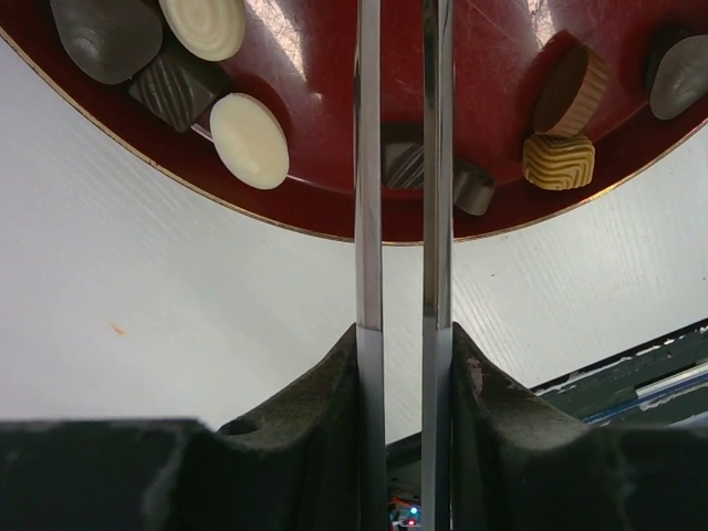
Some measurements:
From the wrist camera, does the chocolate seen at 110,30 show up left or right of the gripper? Left.
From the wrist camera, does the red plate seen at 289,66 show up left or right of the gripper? Left.
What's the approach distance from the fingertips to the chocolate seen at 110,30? 3.1 in.
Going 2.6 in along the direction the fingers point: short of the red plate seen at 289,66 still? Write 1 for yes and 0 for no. 1
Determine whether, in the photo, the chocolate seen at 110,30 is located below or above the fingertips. Above.
